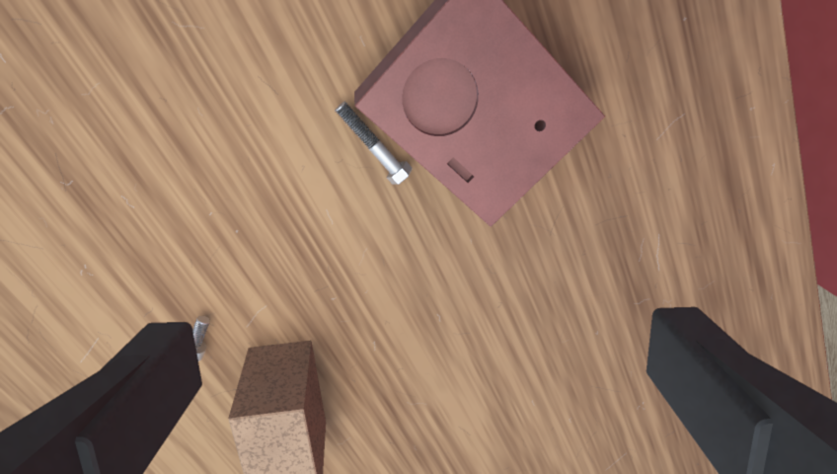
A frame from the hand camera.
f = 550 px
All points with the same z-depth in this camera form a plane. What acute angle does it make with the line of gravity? 64°
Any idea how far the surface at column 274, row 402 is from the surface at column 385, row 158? 14.5 centimetres
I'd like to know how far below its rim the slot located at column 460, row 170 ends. 0.4 centimetres
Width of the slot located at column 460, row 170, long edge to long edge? 0.5 centimetres
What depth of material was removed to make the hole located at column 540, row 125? 1.1 centimetres
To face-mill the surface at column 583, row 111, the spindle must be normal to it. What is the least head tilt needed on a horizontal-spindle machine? 90°
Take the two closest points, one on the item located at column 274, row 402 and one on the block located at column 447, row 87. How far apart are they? 13.6 centimetres
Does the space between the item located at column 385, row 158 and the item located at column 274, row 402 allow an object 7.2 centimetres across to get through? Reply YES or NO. YES
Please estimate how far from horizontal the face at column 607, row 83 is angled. 0°
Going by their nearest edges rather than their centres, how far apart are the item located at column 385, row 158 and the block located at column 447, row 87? 0.6 centimetres
